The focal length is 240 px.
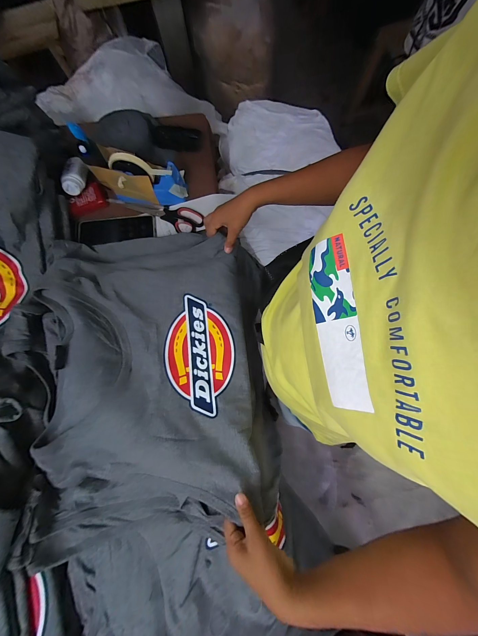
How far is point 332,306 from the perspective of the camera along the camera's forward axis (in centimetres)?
21.7

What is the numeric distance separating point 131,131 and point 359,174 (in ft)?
1.843

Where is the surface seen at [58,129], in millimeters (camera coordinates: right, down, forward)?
(-422, -445, 560)

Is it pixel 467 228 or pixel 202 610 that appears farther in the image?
pixel 202 610

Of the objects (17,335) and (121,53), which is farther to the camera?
(121,53)

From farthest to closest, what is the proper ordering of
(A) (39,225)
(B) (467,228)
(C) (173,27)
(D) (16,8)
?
(D) (16,8), (C) (173,27), (A) (39,225), (B) (467,228)

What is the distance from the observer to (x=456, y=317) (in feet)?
0.433

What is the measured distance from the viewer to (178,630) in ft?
1.213

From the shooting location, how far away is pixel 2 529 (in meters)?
0.334

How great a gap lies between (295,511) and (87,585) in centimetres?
42.1

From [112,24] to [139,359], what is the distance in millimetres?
1612

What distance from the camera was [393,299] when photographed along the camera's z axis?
0.561ft

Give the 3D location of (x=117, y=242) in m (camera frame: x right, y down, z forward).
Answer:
(-0.264, -0.167, 0.526)

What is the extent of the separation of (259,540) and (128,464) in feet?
0.751

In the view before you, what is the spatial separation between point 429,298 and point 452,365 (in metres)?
0.041

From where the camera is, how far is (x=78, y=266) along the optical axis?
48.2cm

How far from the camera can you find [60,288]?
0.453 meters

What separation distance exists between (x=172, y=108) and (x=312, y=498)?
1.604m

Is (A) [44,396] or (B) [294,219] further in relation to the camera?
(B) [294,219]

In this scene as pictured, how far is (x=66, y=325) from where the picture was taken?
0.462 meters

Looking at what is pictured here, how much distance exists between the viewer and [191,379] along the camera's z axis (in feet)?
1.536

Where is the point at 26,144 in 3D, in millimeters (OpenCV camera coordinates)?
(-373, -308, 424)

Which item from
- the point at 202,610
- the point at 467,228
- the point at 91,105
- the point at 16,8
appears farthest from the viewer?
the point at 16,8
